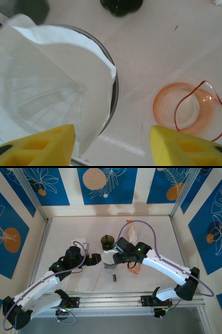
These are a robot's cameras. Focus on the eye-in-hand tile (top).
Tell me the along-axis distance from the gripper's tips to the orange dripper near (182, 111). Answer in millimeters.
155 millimeters

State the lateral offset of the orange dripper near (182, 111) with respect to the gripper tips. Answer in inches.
right: 6 inches

